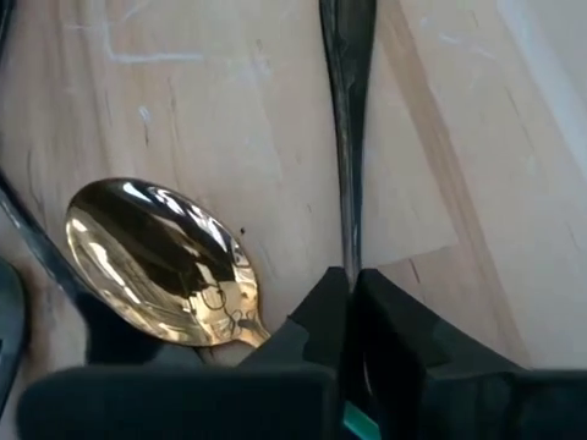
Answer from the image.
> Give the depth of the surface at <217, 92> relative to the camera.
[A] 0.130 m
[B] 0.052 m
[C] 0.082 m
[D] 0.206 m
A
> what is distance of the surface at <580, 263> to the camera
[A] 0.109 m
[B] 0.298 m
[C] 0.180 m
A
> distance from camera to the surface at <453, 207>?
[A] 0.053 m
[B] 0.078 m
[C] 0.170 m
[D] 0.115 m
D
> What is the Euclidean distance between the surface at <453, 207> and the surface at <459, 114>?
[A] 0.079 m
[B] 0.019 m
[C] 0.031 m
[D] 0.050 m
C
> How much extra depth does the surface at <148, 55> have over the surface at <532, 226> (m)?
0.022 m
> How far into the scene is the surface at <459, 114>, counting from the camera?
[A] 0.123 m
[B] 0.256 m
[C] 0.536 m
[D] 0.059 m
A
